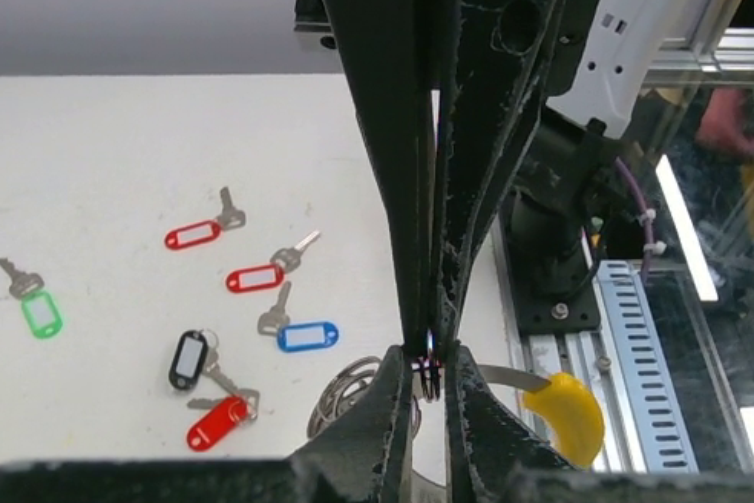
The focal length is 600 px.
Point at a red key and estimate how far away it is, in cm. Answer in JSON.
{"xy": [229, 411], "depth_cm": 43.8}
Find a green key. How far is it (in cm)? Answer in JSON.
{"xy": [39, 307], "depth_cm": 48.6}
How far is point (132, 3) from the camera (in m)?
0.648
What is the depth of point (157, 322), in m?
0.483
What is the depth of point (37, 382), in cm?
45.0
